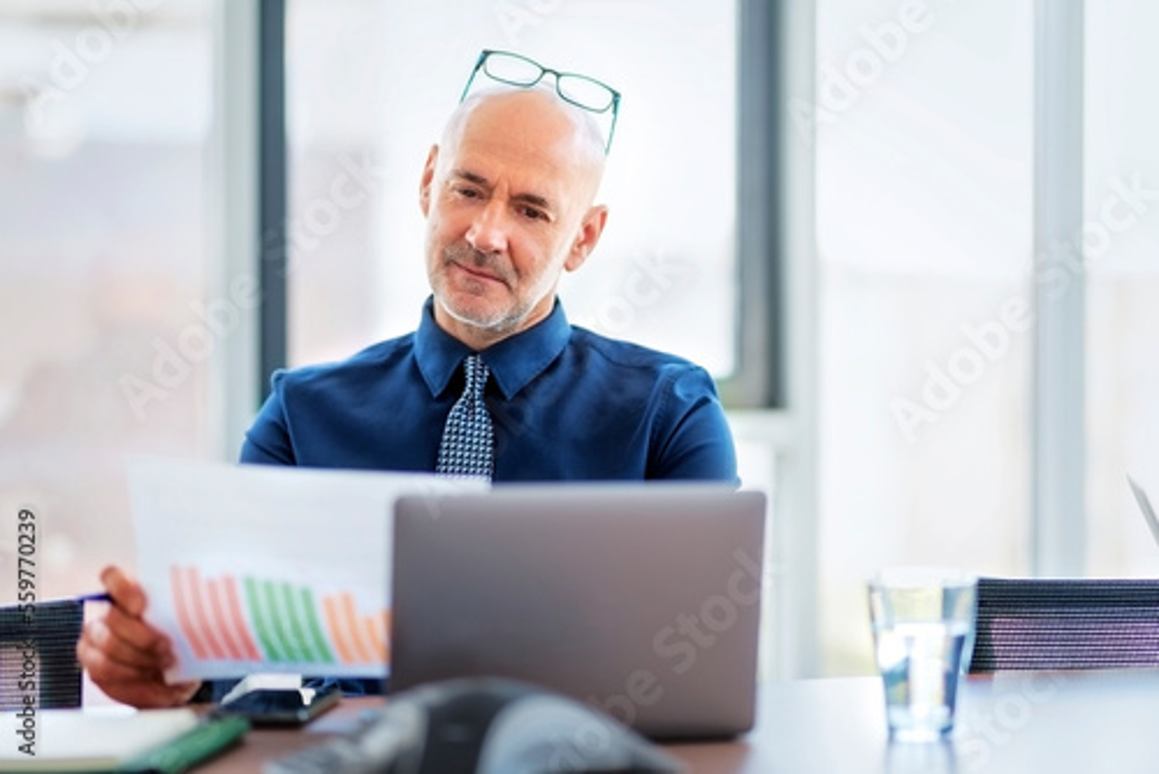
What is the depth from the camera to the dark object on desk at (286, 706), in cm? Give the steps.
Edge pixels: (217, 707), (338, 702)
True size parallel to the image plane ≈ 8.5 cm
Apparent size = √((338 - 217)² + (707 - 702)²) = 121 px
Focal length ≈ 2730 px
Depth = focal length × true size / apparent size = 2730 × 8.5 / 121 = 191.8 cm
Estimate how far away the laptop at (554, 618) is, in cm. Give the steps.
Edge pixels: (391, 611), (759, 611)
True size parallel to the image plane ≈ 24.5 cm
Apparent size = 759 - 391 = 368 px
Depth = focal length × true size / apparent size = 2730 × 24.5 / 368 = 181.8 cm
